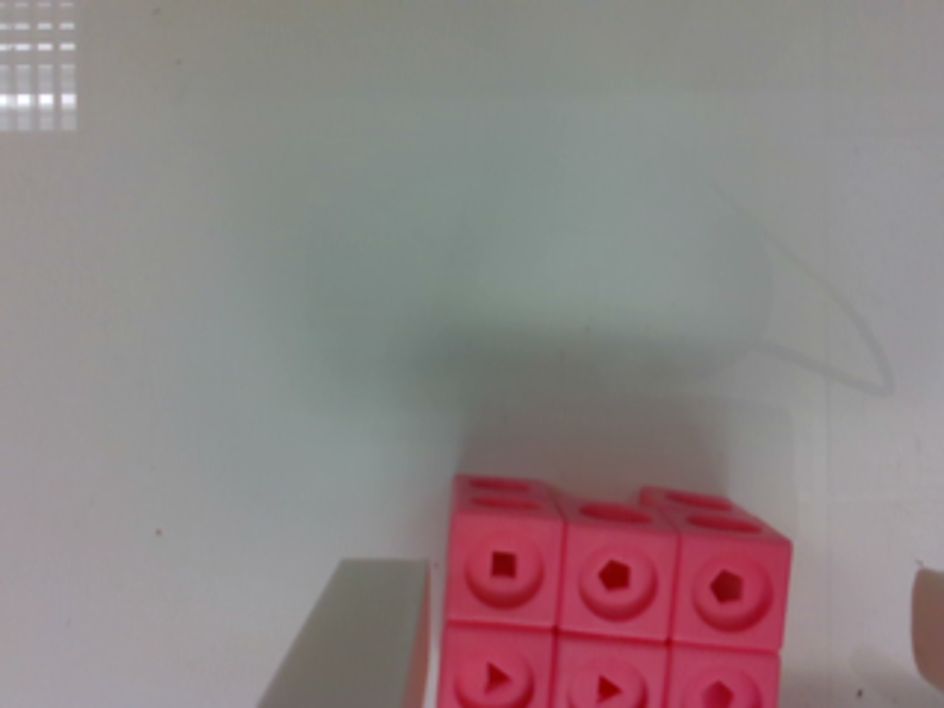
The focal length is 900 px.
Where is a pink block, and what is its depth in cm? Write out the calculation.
Location: (620, 547)
Opposite edges: (564, 564), (673, 575)
Apparent span = sqrt((673 - 564)^2 + (575 - 564)^2) = 110 px
Actual span ≈ 2.1 cm
Depth = focal length * actual span / apparent span = 900 * 2.1 / 110 = 17.2 cm
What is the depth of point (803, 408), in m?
0.217
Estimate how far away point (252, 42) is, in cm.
20.9
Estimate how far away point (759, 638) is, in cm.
17.9
